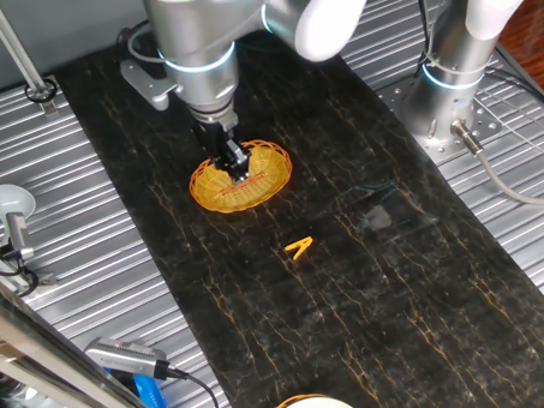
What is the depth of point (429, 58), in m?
1.06
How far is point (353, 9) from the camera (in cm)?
65.8
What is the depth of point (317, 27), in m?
0.64
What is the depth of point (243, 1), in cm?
65.8
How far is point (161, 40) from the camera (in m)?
0.68
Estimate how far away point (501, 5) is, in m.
0.90
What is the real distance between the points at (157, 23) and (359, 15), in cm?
24.3
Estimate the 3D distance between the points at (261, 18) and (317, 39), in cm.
8.5
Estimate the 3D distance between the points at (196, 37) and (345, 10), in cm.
18.1
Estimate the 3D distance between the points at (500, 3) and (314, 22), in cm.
41.4
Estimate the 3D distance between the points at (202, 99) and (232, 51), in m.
0.08
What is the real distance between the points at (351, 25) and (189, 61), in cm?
20.7
